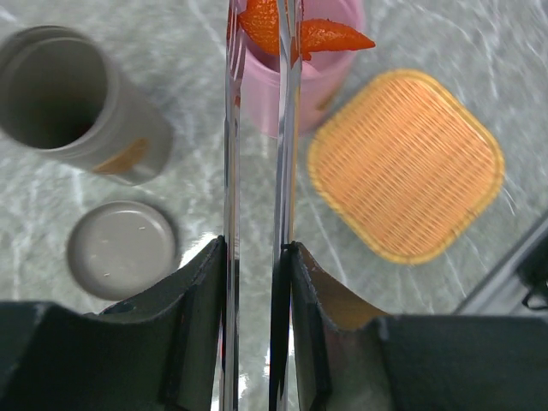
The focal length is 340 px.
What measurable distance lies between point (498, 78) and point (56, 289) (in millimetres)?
608

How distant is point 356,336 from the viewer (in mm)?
43

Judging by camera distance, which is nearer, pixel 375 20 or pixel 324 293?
pixel 324 293

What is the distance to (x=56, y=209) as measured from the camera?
15.82 inches

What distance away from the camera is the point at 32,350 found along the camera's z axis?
3.5cm

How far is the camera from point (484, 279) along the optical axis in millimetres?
401

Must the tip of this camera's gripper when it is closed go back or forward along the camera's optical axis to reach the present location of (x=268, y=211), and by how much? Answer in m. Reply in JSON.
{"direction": "forward", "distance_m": 0.256}

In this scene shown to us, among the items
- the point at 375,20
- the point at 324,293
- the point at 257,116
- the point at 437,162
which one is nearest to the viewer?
the point at 324,293

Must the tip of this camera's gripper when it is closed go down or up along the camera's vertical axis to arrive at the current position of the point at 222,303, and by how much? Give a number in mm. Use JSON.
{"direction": "down", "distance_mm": 20}

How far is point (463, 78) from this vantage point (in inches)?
16.78

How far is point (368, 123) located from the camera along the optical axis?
1.322ft

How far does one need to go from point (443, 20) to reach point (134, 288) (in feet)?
1.683

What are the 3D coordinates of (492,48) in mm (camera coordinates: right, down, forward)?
(286, -207, 431)

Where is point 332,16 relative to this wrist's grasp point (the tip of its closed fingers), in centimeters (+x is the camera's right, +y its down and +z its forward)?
(6.0, -19.0, 15.1)

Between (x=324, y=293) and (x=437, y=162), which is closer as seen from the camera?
(x=324, y=293)

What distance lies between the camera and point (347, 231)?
404 mm

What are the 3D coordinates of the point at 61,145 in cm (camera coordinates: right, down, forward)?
(-20.7, -6.1, 32.4)

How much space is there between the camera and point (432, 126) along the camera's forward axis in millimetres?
405

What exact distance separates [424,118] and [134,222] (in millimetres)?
369

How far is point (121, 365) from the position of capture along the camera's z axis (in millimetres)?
53

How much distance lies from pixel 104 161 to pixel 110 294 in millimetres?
154

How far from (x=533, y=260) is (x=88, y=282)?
1.693 ft

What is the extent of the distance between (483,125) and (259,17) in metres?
0.359

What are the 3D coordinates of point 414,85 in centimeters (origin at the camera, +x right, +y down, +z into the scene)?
(17.2, -14.8, 40.3)

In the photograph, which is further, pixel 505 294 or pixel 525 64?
pixel 525 64

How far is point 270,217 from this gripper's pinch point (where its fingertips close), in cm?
25.5

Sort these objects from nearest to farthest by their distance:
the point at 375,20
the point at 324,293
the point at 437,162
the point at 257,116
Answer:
the point at 324,293, the point at 257,116, the point at 437,162, the point at 375,20
